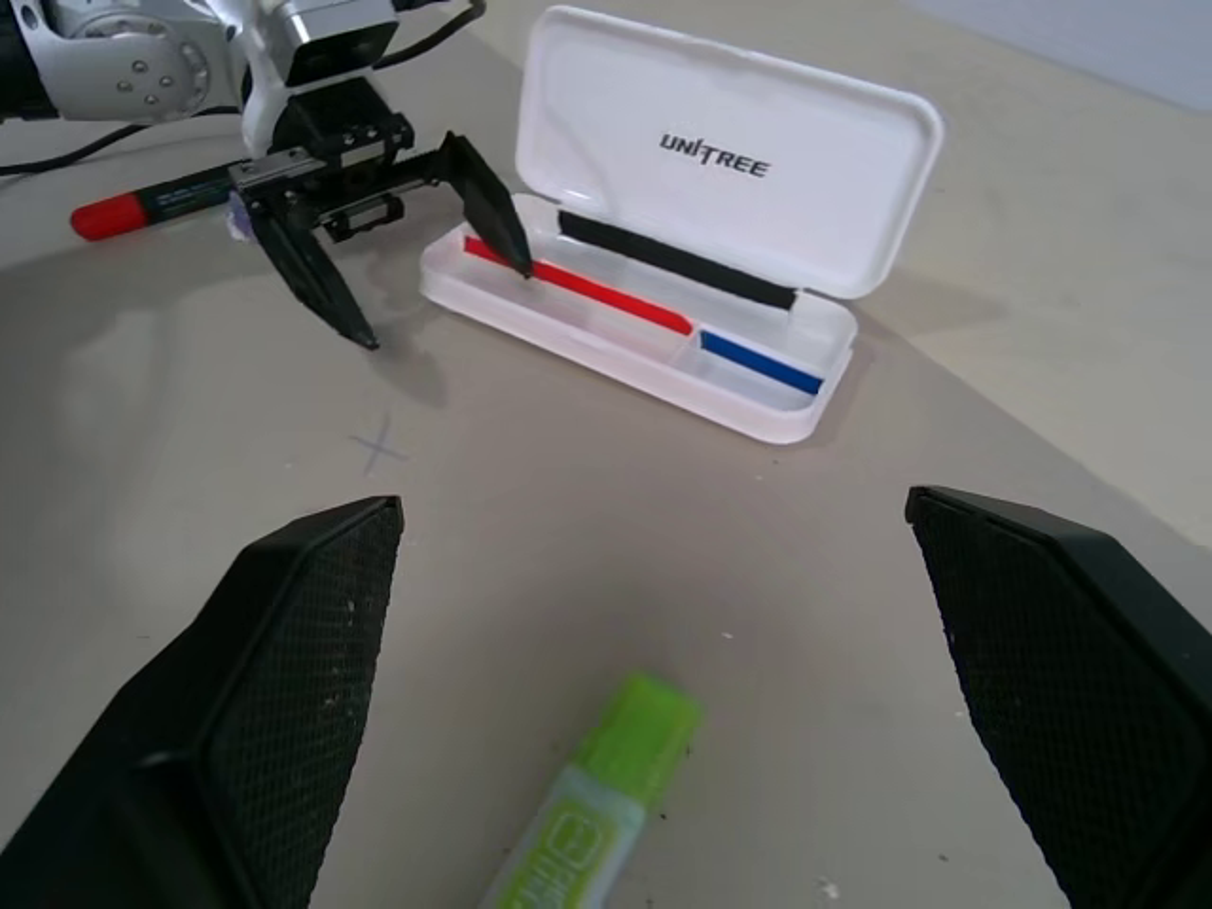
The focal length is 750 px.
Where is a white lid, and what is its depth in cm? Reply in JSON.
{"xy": [847, 146], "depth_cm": 30.2}
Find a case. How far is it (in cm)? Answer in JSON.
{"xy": [739, 188], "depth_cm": 33.1}
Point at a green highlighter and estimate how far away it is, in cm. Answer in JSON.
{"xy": [578, 841], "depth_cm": 18.6}
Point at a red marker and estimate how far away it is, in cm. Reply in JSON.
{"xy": [171, 199], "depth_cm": 37.7}
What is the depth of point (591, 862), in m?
0.183
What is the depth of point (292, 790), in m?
0.067
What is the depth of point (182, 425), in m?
0.291
